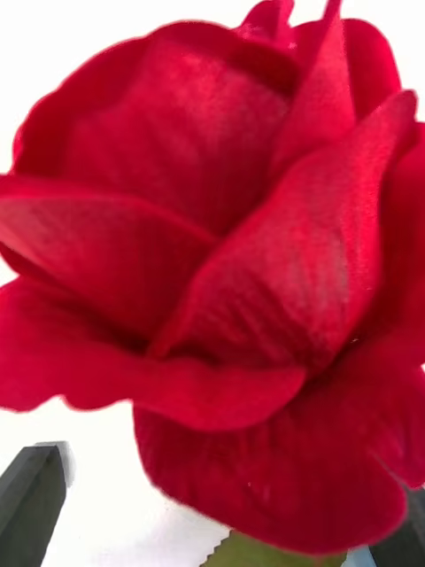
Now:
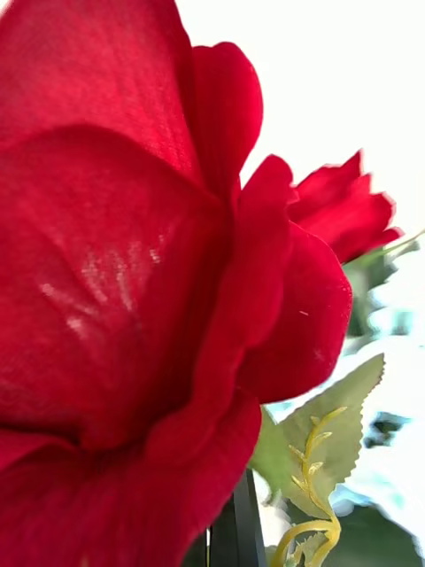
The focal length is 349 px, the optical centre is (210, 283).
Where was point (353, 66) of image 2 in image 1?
out of view
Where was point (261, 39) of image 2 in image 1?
out of view
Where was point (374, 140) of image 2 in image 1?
out of view
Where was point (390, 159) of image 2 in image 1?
out of view
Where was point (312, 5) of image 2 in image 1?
out of view
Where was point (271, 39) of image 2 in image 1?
out of view
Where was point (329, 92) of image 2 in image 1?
out of view
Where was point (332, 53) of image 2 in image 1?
out of view
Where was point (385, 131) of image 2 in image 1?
out of view
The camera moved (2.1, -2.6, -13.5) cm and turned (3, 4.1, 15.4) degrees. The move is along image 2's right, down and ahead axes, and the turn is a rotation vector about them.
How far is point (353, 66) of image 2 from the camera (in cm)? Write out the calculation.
Match in image 1: out of view, so can't triangulate
Depth by eye ≈ 27.0 cm
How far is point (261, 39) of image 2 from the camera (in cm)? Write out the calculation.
Match in image 1: out of view, so can't triangulate
Depth by eye ≈ 24.8 cm
